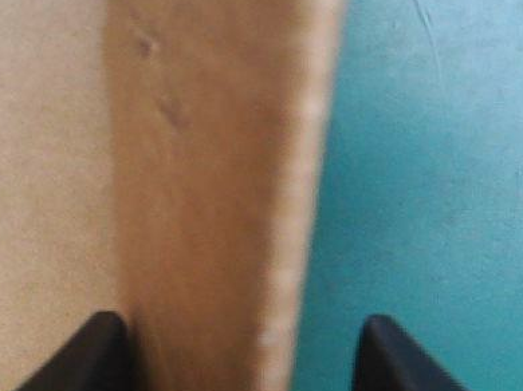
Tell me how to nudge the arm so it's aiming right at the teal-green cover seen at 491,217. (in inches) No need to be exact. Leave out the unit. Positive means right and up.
[2, 0]
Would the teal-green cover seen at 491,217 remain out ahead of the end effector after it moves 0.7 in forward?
yes
